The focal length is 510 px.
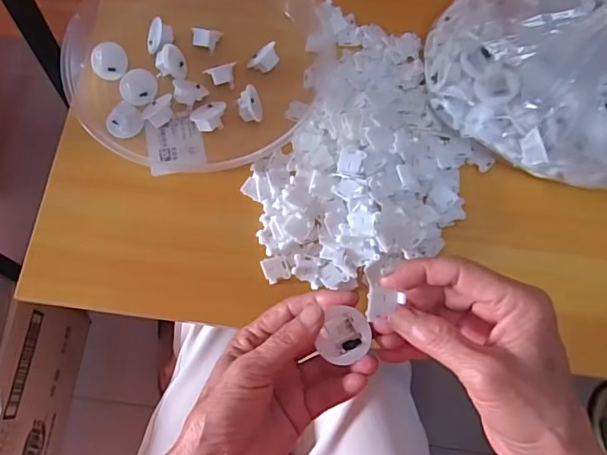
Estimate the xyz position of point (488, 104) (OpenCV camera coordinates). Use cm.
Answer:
(14.8, -10.0, 42.5)

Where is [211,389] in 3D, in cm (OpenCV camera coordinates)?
(-5.3, 9.1, 28.6)

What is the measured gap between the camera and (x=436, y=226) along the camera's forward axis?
1.420ft

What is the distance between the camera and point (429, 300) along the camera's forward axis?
30.5 cm

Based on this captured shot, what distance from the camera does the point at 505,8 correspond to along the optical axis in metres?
0.445

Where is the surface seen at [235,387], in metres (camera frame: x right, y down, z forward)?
(-0.038, 0.087, 0.278)

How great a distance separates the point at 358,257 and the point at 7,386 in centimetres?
47.5

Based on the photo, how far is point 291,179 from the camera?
43.1 centimetres

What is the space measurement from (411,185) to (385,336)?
175 mm

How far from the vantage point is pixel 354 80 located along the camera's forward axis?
1.527 ft

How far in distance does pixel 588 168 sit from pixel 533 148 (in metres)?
0.054

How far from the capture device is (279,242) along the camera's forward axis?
1.363ft

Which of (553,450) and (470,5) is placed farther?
(470,5)

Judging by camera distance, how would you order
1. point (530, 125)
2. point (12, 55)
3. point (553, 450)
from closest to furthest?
point (553, 450), point (530, 125), point (12, 55)

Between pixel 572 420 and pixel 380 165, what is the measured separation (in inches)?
9.14

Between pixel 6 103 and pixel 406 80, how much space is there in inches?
33.81

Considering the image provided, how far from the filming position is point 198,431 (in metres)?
0.273

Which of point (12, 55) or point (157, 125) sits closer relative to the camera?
point (157, 125)

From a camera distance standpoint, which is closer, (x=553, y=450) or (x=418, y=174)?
(x=553, y=450)

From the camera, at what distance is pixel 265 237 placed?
420 millimetres

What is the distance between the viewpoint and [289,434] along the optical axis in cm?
31.3

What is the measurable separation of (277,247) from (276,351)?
13.9cm

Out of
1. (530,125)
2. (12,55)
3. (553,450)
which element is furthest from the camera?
(12,55)
